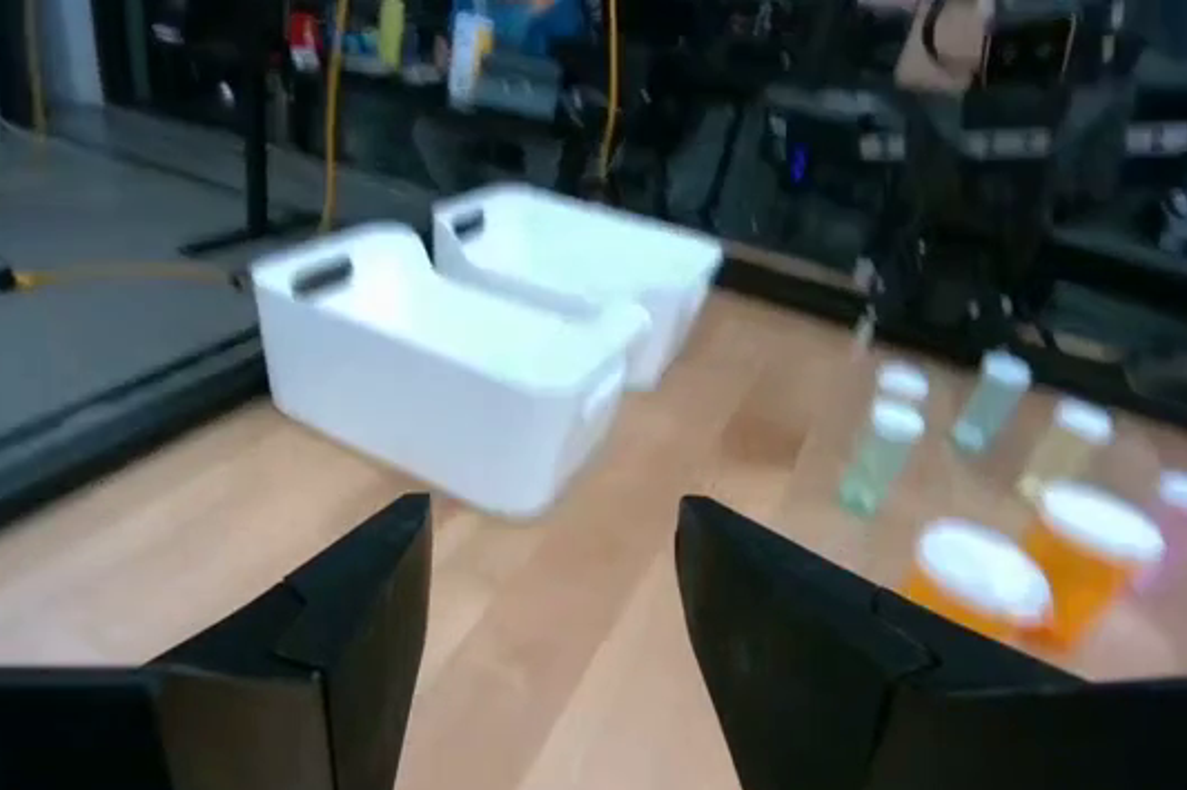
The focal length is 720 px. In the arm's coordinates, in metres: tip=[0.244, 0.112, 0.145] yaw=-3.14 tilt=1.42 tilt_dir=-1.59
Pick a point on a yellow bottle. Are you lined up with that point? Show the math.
Yellow bottle: at (1078, 432)
Spot straight below the gripper: below the picture
Offset right in the picture ≈ 0.343 m
Offset up in the picture ≈ 0.265 m
Picture right, in the arm's axes = (cos(yaw), sin(yaw)) = (cos(-3.14), sin(-3.14)) = (-1.000, -0.002)
Picture up, in the arm's axes = (-sin(yaw), cos(yaw)) = (0.002, -1.000)
Move = offset right × picture right + offset up × picture up = 0.343 × (-1.000, -0.002) + 0.265 × (0.002, -1.000) = (-0.342, -0.266) m
Target = tip + move = (0.244, 0.112) + (-0.342, -0.266) = (-0.098, -0.154) m
Distance to move = √((-0.342)² + (-0.266)²) = 0.433 m
Lined up (within 0.02 m)? 0.433 ≥ 0.02, so no
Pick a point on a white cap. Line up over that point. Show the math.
White cap: at (976, 564)
Spot straight below the gripper: below the picture
Offset right in the picture ≈ 0.191 m
Offset up in the picture ≈ 0.125 m
Picture right, in the arm's axes = (cos(yaw), sin(yaw)) = (cos(-3.14), sin(-3.14)) = (-1.000, -0.002)
Picture up, in the arm's axes = (-sin(yaw), cos(yaw)) = (0.002, -1.000)
Move = offset right × picture right + offset up × picture up = 0.191 × (-1.000, -0.002) + 0.125 × (0.002, -1.000) = (-0.191, -0.125) m
Target = tip + move = (0.244, 0.112) + (-0.191, -0.125) = (0.053, -0.013) m
Distance to move = √((-0.191)² + (-0.125)²) = 0.228 m
Lined up to begin with (within 0.02 m)? 0.228 ≥ 0.02, so no
